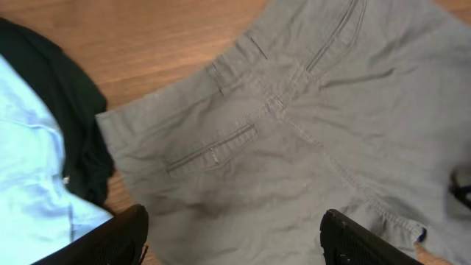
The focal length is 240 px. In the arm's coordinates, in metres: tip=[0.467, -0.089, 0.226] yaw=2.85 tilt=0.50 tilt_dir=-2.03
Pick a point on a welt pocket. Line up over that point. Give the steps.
Welt pocket: pixel (213, 150)
Spot straight below the gripper: (219, 163)
Offset right in the picture ≈ -0.008 m
Offset up in the picture ≈ 0.017 m
Picture right, in the arm's axes = (cos(yaw), sin(yaw)) = (cos(2.85), sin(2.85)) = (-0.958, 0.287)
Picture up, in the arm's axes = (-sin(yaw), cos(yaw)) = (-0.287, -0.958)
Move = offset right * picture right + offset up * picture up = -0.008 * (-0.958, 0.287) + 0.017 * (-0.287, -0.958) = (0.003, -0.019) m
New position = tip + move = (0.467, -0.089) + (0.003, -0.019) = (0.470, -0.108) m
Distance to move = sqrt(0.003^2 + (-0.019)^2) = 0.019 m
Lined up before moving (within 0.02 m)? 0.019 < 0.02, so yes
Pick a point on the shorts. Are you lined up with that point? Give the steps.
Shorts: pixel (295, 147)
Spot straight below the gripper: (219, 163)
Offset right in the picture ≈ 0.106 m
Offset up in the picture ≈ 0.022 m
Picture right, in the arm's axes = (cos(yaw), sin(yaw)) = (cos(2.85), sin(2.85)) = (-0.958, 0.287)
Picture up, in the arm's axes = (-sin(yaw), cos(yaw)) = (-0.287, -0.958)
Move = offset right * picture right + offset up * picture up = 0.106 * (-0.958, 0.287) + 0.022 * (-0.287, -0.958) = (-0.108, 0.009) m
New position = tip + move = (0.467, -0.089) + (-0.108, 0.009) = (0.359, -0.080) m
Distance to move = sqrt((-0.108)^2 + 0.009^2) = 0.108 m
Lined up (within 0.02 m)? 0.108 >= 0.02, so no
